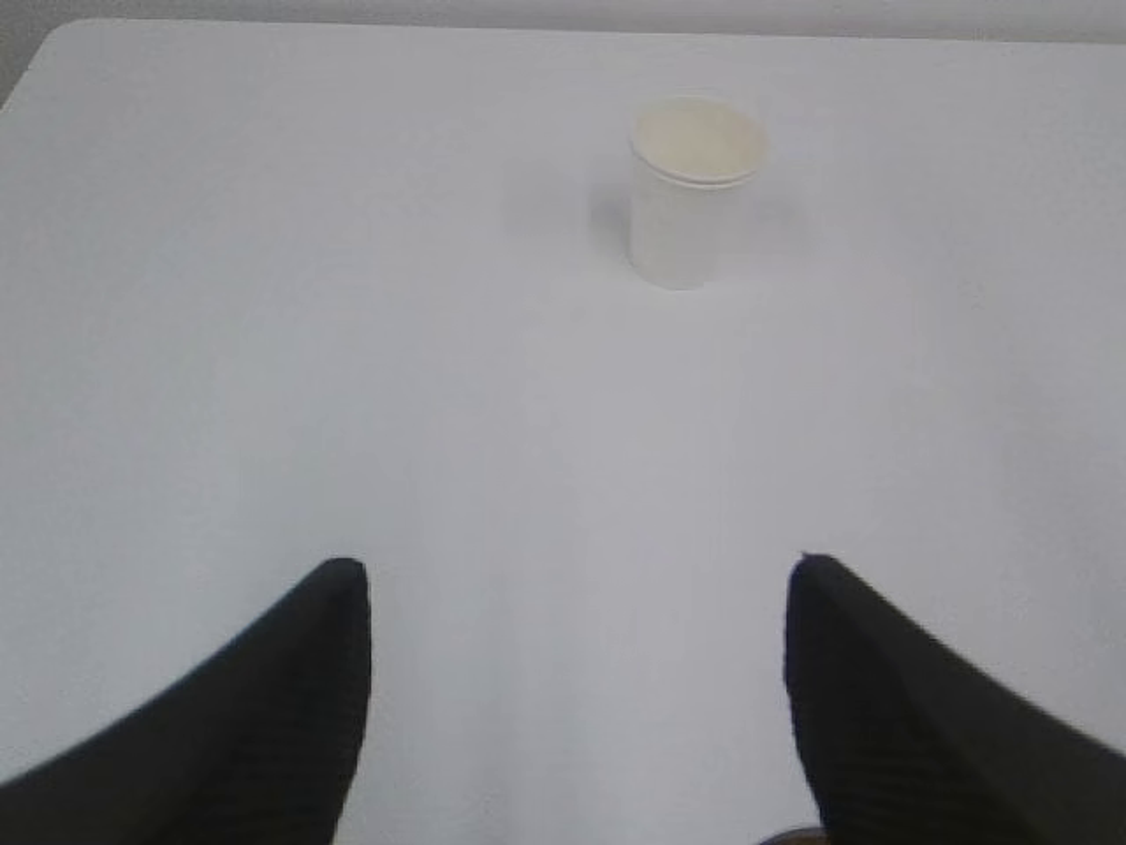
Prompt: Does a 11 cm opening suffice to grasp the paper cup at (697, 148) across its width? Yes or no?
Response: Yes

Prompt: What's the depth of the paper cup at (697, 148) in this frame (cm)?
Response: 48.6

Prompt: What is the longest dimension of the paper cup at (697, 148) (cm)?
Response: 10.2

